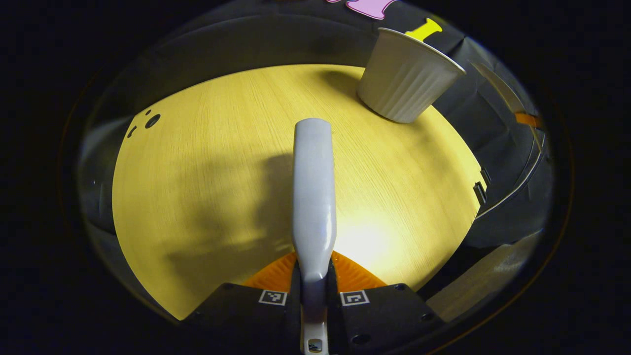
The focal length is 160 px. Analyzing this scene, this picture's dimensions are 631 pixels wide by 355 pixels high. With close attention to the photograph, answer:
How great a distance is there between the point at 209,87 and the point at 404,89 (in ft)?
1.62

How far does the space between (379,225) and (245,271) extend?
8.99 inches

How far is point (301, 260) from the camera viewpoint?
10.8 cm

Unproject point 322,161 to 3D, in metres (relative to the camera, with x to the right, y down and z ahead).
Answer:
(0.007, -0.018, 0.135)

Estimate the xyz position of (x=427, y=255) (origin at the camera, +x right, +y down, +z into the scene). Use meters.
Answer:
(0.235, 0.180, 0.230)

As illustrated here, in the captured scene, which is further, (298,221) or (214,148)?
(214,148)

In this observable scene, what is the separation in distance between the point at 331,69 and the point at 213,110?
0.39 metres

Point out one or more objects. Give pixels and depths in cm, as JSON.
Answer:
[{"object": "yellow desktop", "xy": [196, 172], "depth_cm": 21.3}, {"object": "small broom", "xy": [314, 196], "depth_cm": 12.4}, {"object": "white ribbed garbage bin", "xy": [407, 82], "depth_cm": 22.4}]

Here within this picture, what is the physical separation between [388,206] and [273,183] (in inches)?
7.88

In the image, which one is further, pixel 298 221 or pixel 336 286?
pixel 298 221

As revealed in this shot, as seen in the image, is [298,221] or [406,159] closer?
[298,221]

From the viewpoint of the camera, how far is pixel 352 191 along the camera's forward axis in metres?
0.25

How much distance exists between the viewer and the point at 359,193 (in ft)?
0.84

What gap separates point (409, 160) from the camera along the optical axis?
309 mm

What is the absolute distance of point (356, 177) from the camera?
265 mm

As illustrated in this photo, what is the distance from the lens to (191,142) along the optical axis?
22.9 cm

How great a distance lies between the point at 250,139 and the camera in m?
0.26

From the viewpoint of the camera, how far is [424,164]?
0.32 m
